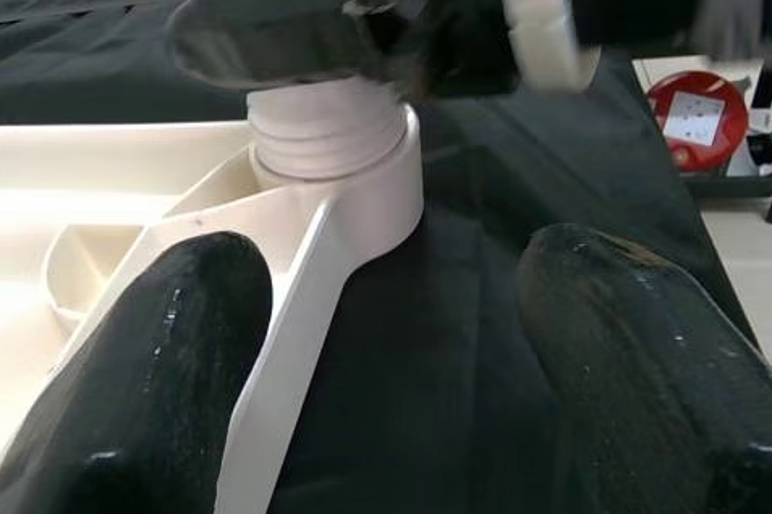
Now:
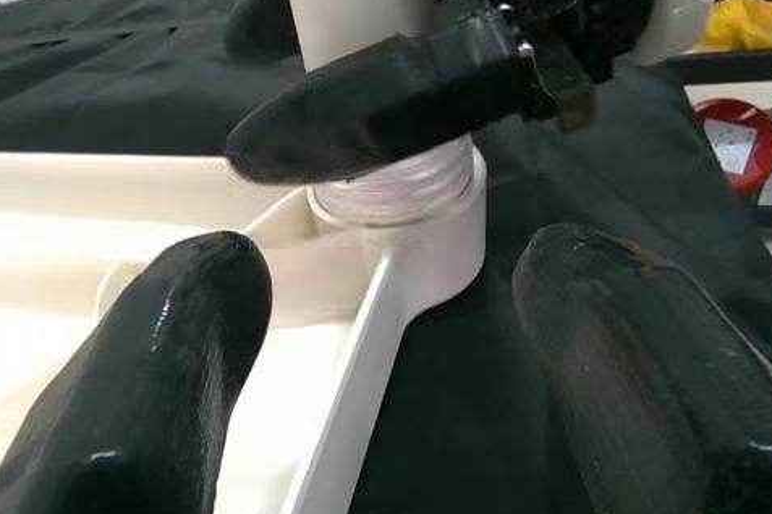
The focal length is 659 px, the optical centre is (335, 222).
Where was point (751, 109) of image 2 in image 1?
[719, 81]
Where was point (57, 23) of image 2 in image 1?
[12, 2]
